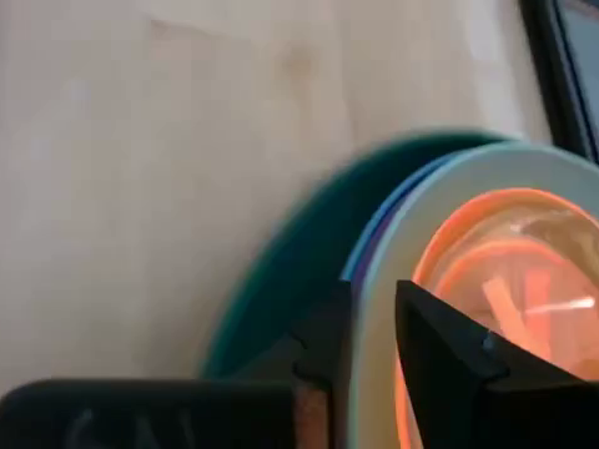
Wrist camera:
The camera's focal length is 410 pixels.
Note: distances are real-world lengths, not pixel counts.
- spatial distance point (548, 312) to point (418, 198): 9.0 centimeters.
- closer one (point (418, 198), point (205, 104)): Point (418, 198).
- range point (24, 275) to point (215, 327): 6.4 centimeters.
